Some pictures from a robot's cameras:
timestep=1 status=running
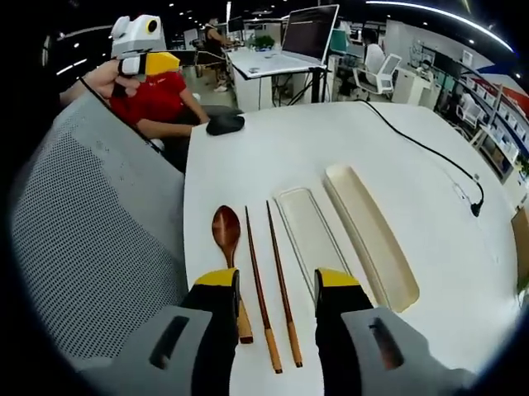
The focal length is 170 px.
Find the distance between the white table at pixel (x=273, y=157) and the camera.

The distance between the lens and the white table at pixel (x=273, y=157) is 334 mm.

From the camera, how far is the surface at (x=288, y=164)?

Looking through the camera, the surface at (x=288, y=164) is about 318 mm away.

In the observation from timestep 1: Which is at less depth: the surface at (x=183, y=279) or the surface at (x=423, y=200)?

Looking at the surface at (x=183, y=279) and the surface at (x=423, y=200), the camera sits closer to the surface at (x=183, y=279).

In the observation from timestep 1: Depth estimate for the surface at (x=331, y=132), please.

The surface at (x=331, y=132) appears at a camera distance of 388 mm.

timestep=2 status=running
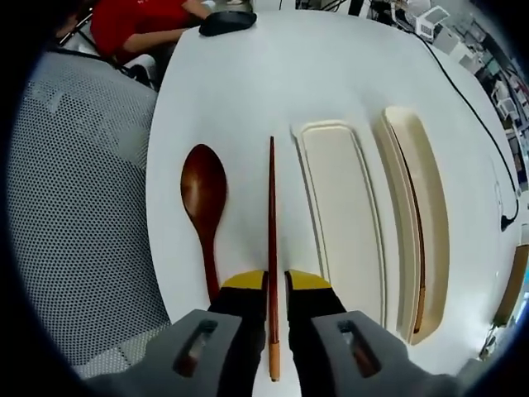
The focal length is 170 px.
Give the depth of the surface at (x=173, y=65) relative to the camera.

The scene depth at the surface at (x=173, y=65) is 178 mm.

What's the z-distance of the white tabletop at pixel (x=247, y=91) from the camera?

From the lens, the white tabletop at pixel (x=247, y=91) is about 156 mm away.

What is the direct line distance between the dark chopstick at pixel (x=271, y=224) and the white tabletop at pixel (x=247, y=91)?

The segment joining the dark chopstick at pixel (x=271, y=224) and the white tabletop at pixel (x=247, y=91) has a length of 133 mm.

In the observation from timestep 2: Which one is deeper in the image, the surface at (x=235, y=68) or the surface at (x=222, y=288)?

Of the surface at (x=222, y=288) and the surface at (x=235, y=68), the one farther from the camera is the surface at (x=235, y=68).

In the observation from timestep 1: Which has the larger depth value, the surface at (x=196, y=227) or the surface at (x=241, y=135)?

When the surface at (x=196, y=227) and the surface at (x=241, y=135) are compared by camera distance, the farther is the surface at (x=241, y=135).

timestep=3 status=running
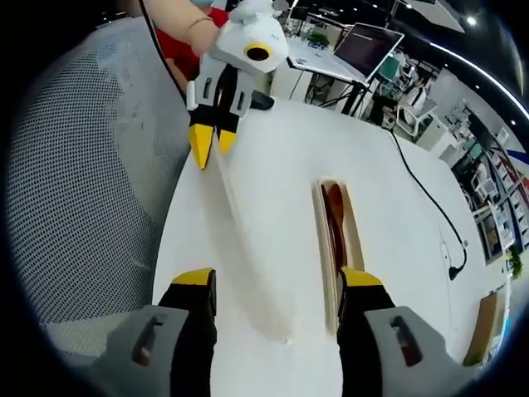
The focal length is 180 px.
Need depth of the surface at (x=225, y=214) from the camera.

From the viewpoint of this photo, the surface at (x=225, y=214) is 232 mm away.

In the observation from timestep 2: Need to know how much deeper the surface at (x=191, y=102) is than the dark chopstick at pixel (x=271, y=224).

From the camera, the surface at (x=191, y=102) is more distant than the dark chopstick at pixel (x=271, y=224) by 28 mm.

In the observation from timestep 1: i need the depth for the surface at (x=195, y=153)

From the lens, the surface at (x=195, y=153) is about 361 mm away.

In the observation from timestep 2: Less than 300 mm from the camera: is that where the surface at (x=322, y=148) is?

yes

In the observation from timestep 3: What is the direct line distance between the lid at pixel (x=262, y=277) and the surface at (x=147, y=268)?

The lid at pixel (x=262, y=277) and the surface at (x=147, y=268) sit about 158 mm from each other.

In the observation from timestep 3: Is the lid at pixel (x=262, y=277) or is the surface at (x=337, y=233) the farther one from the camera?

Seen from the camera, of the lid at pixel (x=262, y=277) and the surface at (x=337, y=233) the further one is the surface at (x=337, y=233).

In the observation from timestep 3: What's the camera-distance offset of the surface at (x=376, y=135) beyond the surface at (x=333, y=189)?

The range offset of the surface at (x=376, y=135) beyond the surface at (x=333, y=189) is 196 mm.

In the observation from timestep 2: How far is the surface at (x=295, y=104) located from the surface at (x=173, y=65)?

The vector from the surface at (x=295, y=104) to the surface at (x=173, y=65) has a length of 205 mm.

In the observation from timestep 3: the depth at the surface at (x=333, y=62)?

The estimated depth of the surface at (x=333, y=62) from the camera is 519 mm.

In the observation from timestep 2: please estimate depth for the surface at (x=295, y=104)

The depth of the surface at (x=295, y=104) is 150 mm.

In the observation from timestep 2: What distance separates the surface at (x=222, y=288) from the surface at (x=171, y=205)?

The actual distance between the surface at (x=222, y=288) and the surface at (x=171, y=205) is close to 92 mm.

